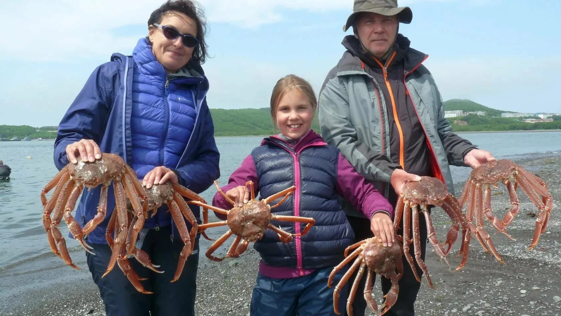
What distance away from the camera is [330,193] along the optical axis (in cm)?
296

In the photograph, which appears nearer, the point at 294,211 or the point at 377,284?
the point at 294,211

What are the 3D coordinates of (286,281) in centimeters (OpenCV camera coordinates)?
(4, 93, 283)

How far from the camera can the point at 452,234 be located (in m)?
2.86

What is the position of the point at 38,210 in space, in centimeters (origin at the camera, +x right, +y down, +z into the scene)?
(-885, 193, 1384)

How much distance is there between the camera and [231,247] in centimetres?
284

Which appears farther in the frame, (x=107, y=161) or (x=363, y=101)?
(x=363, y=101)

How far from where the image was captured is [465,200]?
3082 mm

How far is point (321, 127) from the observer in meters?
3.21

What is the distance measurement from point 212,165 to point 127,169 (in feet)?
2.54

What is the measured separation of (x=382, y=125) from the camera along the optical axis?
9.95 feet

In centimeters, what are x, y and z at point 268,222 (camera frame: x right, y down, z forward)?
(-8, 44, 261)

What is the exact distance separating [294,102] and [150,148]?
3.86 feet

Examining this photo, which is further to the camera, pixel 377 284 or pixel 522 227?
pixel 522 227

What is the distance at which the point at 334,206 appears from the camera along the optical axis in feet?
9.60

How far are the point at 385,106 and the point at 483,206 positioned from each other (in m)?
1.10

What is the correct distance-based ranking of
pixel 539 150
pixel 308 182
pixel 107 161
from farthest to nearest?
pixel 539 150, pixel 308 182, pixel 107 161

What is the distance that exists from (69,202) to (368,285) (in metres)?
2.28

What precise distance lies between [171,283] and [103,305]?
3.36 metres

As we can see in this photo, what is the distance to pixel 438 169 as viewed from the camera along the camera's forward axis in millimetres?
3045

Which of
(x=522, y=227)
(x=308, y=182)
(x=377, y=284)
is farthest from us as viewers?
(x=522, y=227)

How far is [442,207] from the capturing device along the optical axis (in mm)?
2904

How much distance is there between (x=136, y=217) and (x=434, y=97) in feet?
8.31
